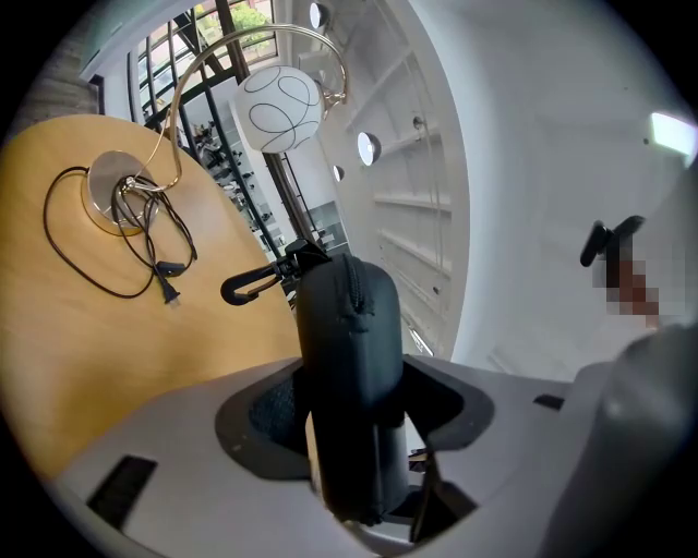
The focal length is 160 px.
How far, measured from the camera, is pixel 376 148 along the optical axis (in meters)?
2.074

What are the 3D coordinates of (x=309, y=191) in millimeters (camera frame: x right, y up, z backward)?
(-1433, 2986, -5204)

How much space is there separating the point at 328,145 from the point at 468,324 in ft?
19.195

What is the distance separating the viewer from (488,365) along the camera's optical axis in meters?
2.838

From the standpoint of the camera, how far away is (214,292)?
32.3cm

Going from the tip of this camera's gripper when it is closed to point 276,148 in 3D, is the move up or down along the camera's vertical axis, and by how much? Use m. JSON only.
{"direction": "up", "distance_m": 0.244}

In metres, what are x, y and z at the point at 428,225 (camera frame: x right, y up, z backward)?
(1.760, 1.211, -3.478)

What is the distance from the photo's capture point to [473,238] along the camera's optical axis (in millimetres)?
1214

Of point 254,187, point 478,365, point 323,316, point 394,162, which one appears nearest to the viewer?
point 323,316

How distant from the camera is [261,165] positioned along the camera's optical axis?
424.2 centimetres

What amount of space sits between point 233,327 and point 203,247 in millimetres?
213

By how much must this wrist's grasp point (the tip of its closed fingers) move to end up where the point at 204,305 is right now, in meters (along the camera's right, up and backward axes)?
(-0.316, -0.005, -0.168)

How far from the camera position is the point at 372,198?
5503mm

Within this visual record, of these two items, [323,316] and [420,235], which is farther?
[420,235]

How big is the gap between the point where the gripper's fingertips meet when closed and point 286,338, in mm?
605

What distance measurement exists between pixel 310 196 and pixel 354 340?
612.1cm

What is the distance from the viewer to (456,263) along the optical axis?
4.853 feet

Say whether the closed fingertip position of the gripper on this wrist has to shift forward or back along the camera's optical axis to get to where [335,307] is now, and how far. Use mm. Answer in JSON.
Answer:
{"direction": "back", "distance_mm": 27}

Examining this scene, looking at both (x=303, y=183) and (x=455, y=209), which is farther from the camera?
(x=303, y=183)

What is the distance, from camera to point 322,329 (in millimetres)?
83

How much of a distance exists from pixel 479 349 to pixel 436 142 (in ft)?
12.099

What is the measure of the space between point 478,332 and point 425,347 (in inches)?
112.04

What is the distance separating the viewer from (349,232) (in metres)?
5.979

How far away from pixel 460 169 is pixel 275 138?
137.5cm

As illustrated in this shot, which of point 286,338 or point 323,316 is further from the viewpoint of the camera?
point 286,338

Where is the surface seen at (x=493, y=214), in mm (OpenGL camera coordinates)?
(1299, 584, -1174)

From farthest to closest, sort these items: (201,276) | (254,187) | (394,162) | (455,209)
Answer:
(254,187) > (394,162) > (455,209) > (201,276)
